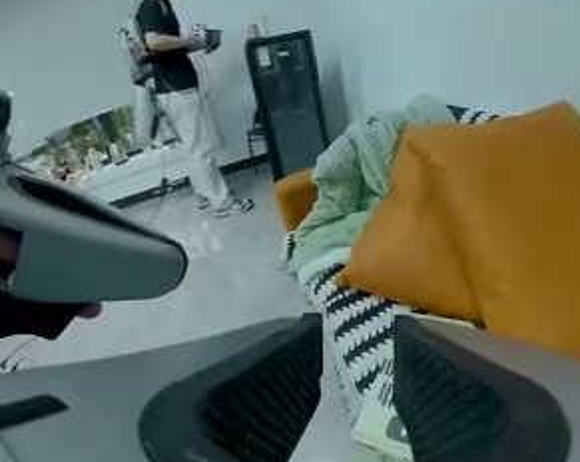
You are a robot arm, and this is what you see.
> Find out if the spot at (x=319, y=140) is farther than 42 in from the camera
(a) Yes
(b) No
a
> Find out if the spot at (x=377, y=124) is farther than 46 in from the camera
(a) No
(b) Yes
a
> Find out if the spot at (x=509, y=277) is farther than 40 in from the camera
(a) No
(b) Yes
a
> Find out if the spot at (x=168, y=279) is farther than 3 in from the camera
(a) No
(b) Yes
b
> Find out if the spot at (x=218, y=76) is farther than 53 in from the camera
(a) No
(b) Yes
b
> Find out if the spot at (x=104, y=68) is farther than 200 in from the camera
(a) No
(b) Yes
a
